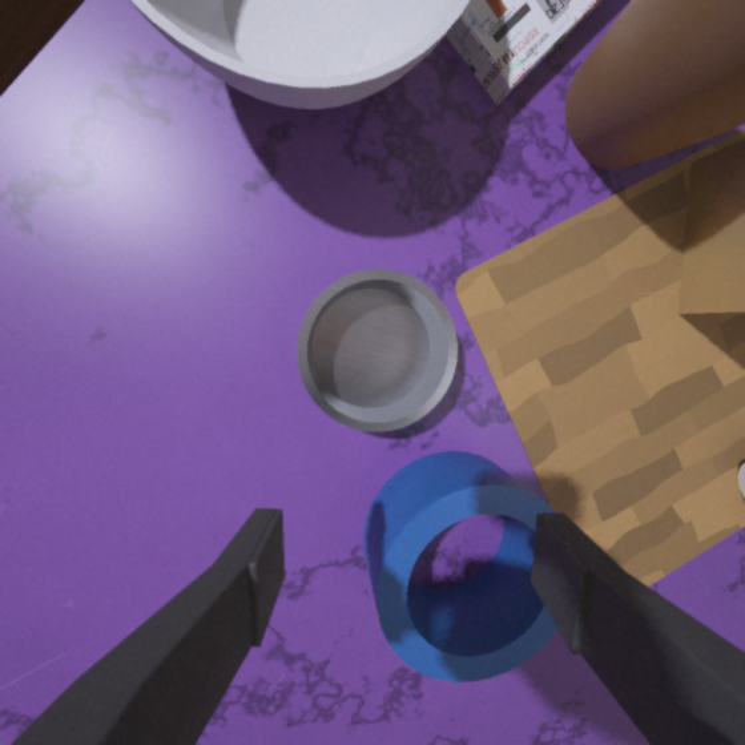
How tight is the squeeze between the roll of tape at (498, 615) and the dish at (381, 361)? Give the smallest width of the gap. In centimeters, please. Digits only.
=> 3.1
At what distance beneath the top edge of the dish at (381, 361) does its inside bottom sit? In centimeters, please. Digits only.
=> 2.4
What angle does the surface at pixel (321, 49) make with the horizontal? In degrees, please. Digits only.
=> 0
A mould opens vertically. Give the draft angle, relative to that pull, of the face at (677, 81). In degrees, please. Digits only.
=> 3
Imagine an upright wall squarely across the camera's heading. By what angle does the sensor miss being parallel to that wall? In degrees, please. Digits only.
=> 78
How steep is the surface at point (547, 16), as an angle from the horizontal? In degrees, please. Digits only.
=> 0
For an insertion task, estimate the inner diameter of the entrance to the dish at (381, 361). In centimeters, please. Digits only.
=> 7.0
